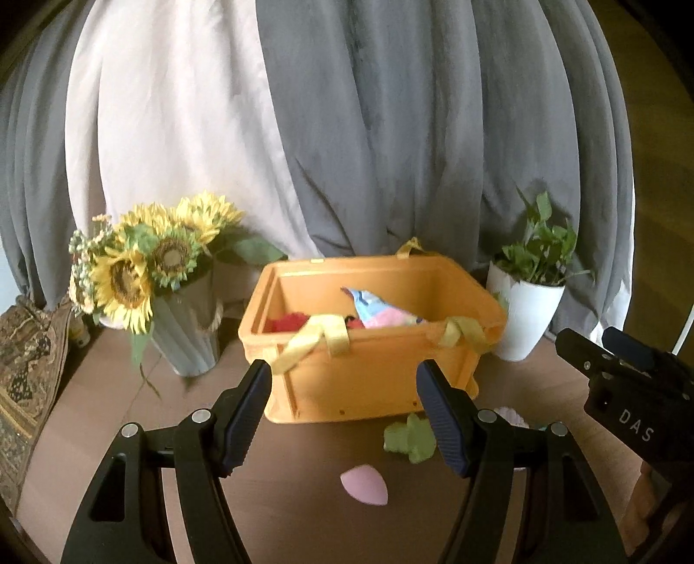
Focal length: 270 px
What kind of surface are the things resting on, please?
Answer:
They are resting on a plain brownish surface.
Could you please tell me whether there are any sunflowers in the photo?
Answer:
Yes, there are.
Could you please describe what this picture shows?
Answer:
Black gripper fingers reach toward an orange bin holding a few colorful items, with small objects in front of it and sunflowers, a leafy plant and curtains behind.
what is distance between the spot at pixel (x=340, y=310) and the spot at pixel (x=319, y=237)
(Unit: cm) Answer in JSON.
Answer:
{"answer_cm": 16.6}
